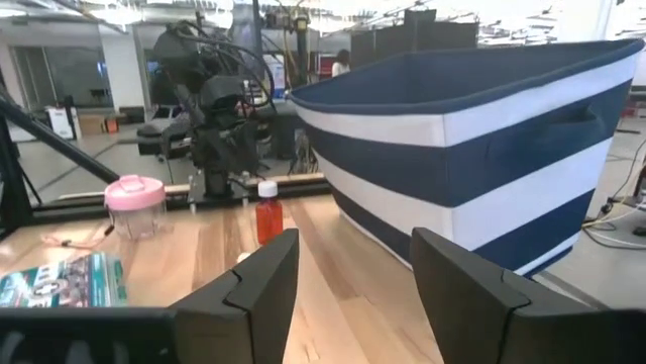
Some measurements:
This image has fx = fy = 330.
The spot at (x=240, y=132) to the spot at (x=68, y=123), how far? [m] 5.190
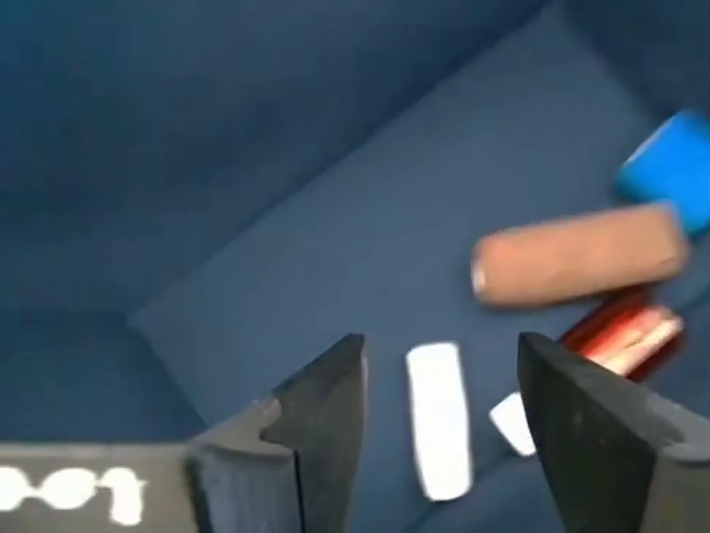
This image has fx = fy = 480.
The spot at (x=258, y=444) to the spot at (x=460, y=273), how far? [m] 0.219
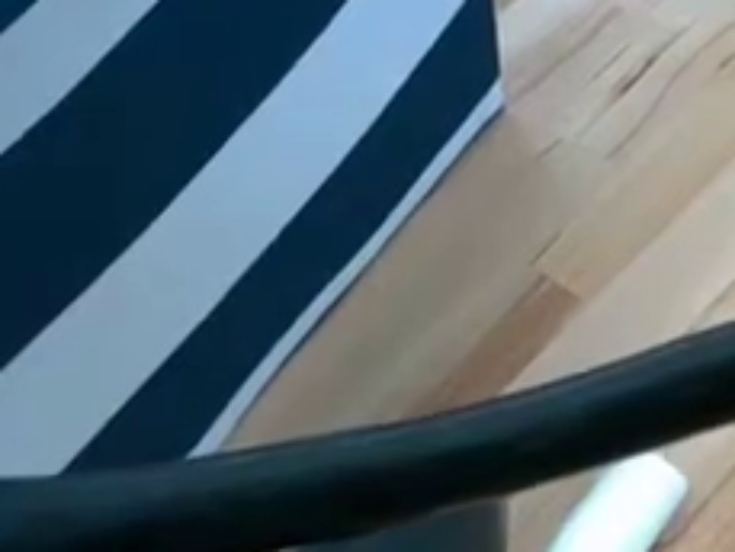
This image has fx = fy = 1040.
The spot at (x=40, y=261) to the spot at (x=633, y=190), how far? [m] 0.253
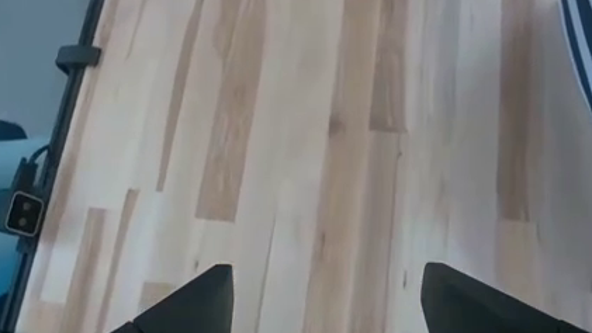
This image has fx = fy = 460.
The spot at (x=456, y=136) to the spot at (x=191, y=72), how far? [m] 0.319
